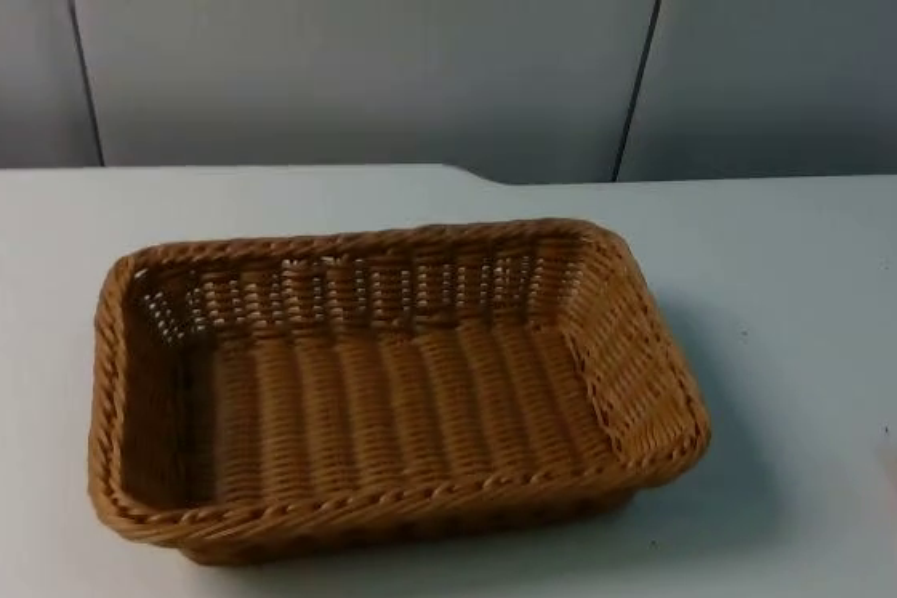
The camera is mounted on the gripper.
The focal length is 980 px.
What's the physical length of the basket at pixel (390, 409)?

29.7 cm

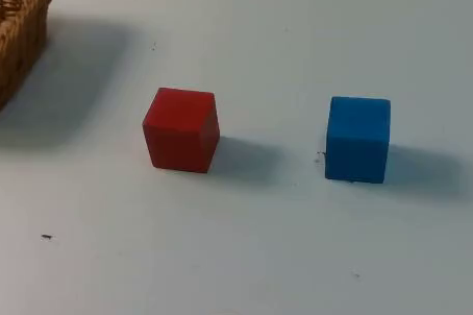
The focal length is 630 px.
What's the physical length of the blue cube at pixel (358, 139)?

6.9 cm

